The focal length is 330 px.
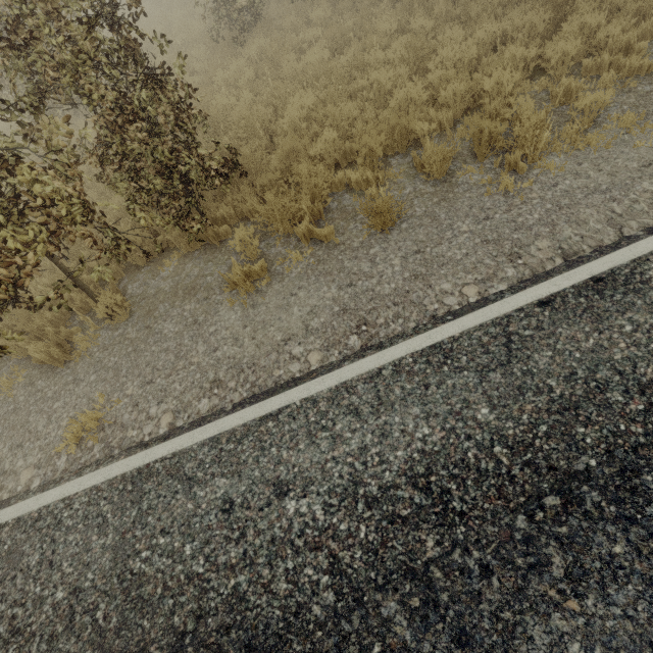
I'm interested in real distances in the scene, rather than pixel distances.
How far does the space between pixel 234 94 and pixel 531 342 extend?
938 centimetres

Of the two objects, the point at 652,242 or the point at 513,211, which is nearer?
the point at 652,242

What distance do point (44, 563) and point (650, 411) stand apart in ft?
18.8

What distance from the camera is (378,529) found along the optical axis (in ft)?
8.73

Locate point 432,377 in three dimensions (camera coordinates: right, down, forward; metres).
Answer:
(1.05, 0.50, 3.24)

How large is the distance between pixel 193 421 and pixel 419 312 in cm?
295

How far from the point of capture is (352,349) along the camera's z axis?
381 centimetres

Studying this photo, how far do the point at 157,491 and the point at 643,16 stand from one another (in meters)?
10.1

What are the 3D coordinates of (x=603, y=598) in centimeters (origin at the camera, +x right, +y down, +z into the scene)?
(179, 176, 211)

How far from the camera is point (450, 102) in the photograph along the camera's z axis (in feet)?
18.4

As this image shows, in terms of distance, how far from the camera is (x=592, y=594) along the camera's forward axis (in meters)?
2.13

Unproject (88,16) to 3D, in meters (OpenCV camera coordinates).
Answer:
(-2.41, -3.13, 3.30)

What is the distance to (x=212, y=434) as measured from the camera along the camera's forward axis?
11.8ft

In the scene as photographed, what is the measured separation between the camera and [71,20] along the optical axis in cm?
354

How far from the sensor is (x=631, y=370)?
2771 millimetres

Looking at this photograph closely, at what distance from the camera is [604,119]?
467cm

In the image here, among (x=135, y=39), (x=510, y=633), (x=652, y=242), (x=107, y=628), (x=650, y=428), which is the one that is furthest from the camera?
(x=135, y=39)

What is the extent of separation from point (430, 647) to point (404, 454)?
4.09 ft

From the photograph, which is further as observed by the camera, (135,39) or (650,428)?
(135,39)

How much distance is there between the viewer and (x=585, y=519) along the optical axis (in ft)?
7.68

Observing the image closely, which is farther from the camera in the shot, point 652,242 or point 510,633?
point 652,242

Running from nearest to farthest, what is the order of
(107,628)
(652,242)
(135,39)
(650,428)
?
(650,428) < (107,628) < (652,242) < (135,39)

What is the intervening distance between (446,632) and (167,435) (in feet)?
10.5
